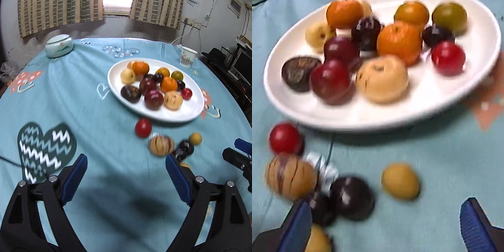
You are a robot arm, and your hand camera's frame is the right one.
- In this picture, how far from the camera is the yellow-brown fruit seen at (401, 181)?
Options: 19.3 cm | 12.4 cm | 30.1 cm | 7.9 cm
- 19.3 cm
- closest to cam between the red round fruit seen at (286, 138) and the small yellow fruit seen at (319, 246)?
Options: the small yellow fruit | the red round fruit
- the small yellow fruit
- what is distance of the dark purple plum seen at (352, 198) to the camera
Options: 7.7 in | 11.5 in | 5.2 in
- 7.7 in
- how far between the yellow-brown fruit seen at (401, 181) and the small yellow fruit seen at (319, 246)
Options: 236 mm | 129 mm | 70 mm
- 70 mm
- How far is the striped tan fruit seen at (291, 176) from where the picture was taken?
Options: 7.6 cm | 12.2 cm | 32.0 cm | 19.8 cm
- 19.8 cm
